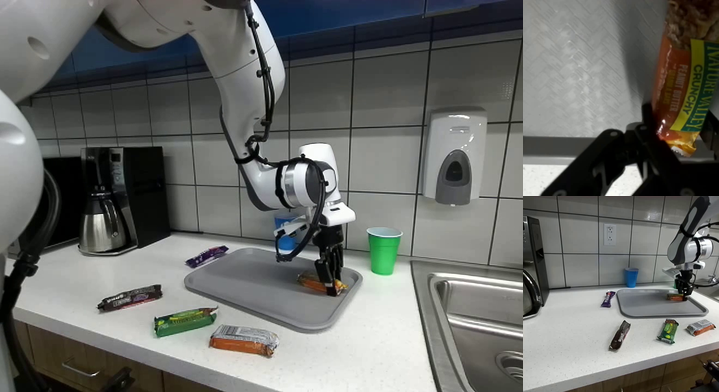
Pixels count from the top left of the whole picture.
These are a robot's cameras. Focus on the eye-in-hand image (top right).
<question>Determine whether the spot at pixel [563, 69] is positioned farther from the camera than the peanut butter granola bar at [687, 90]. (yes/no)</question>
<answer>yes</answer>
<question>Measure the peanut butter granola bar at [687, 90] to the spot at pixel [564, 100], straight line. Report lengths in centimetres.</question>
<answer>10.0 cm</answer>
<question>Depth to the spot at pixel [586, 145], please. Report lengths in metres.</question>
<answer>0.184 m</answer>
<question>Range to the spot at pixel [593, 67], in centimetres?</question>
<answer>15.2 cm</answer>
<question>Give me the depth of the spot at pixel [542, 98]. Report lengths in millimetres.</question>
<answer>169 mm</answer>
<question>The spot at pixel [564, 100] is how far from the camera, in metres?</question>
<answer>0.169 m</answer>
